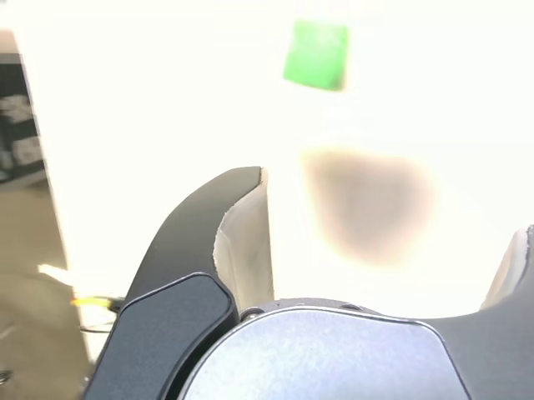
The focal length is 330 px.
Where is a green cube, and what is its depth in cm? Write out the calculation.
Position in the image: (315, 60)
Edges: (290, 51), (345, 59)
Apparent size = √((345 - 290)² + (59 - 51)²) = 56 px
Actual size ≈ 4.3 cm
Depth = focal length × actual size / apparent size = 330 × 4.3 / 56 = 25.3 cm
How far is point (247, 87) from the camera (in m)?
0.27
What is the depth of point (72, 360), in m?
1.56
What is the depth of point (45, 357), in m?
1.61
